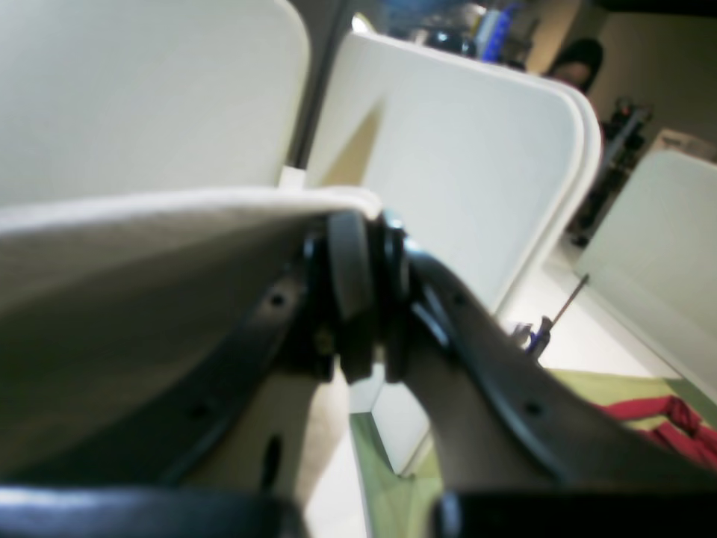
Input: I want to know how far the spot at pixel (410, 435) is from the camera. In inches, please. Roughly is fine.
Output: 19 inches.
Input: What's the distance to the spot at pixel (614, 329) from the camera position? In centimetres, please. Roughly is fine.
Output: 124 centimetres.
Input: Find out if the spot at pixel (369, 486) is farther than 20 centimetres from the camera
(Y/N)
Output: Y.
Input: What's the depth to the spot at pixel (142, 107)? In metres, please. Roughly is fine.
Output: 0.52 metres.
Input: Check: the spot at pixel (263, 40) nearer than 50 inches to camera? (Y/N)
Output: Y.
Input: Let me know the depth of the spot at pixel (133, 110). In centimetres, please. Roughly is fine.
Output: 52 centimetres.
